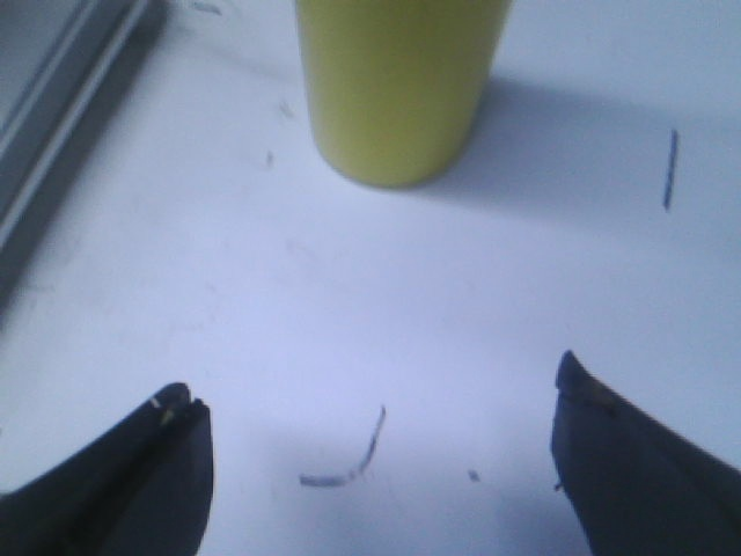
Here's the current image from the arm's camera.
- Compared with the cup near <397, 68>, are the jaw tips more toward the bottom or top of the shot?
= bottom
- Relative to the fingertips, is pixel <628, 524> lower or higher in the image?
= lower
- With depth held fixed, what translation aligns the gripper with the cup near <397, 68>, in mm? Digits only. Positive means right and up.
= [+6, +65]
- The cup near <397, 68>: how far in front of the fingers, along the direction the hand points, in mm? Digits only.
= 87
